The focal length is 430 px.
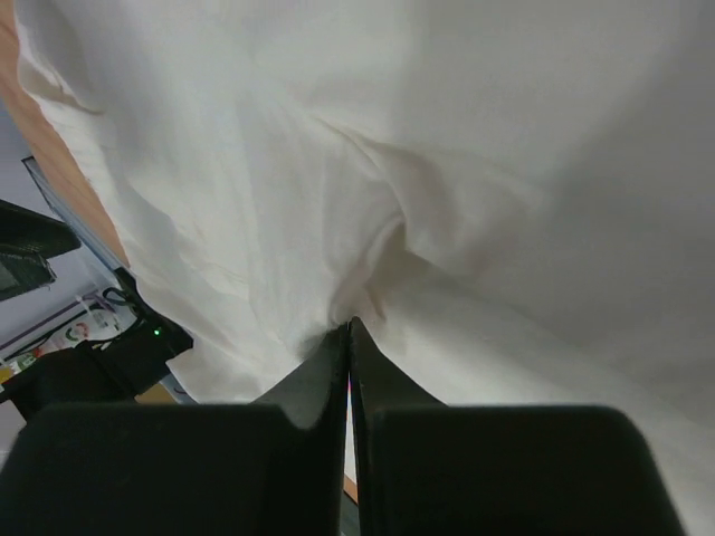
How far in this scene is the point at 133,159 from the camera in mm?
233

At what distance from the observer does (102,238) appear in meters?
0.47

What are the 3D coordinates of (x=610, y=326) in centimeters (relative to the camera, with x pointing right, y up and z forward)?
(5.7, -1.3, 9.4)

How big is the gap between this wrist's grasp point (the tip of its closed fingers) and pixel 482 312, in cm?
4.7

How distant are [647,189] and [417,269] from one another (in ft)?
0.21

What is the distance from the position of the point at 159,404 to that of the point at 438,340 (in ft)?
0.38

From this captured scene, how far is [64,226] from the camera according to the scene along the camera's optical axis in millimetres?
194

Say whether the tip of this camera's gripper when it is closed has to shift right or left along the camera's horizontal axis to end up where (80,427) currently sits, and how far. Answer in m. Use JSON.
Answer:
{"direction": "left", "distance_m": 0.020}

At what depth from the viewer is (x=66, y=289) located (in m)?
0.71

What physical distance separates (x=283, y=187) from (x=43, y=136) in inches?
14.79

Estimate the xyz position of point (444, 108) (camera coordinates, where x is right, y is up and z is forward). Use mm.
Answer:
(19, 33, 92)

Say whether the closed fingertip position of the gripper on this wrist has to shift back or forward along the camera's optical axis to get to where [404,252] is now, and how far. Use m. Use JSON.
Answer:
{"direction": "back", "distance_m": 0.022}

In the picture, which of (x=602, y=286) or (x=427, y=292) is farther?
(x=427, y=292)

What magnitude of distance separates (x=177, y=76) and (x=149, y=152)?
0.07 meters

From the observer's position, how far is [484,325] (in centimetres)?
12.3

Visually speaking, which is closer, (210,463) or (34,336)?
(210,463)

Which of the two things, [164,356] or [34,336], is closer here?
[164,356]

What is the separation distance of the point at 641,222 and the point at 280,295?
5.80 inches

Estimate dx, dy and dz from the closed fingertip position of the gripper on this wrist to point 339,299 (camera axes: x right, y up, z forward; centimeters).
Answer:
(-0.4, 0.9, 0.3)

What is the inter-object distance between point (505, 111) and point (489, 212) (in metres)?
0.02

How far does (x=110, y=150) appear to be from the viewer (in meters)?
0.27

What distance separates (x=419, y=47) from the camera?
0.09m

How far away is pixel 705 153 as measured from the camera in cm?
6.6

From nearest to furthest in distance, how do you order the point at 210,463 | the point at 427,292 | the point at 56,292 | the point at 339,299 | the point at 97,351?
the point at 210,463, the point at 427,292, the point at 339,299, the point at 97,351, the point at 56,292

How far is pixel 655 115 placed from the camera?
0.07 metres

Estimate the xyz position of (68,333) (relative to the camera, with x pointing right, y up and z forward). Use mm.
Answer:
(-491, -116, 740)

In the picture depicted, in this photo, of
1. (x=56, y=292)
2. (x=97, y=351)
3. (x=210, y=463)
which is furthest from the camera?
(x=56, y=292)
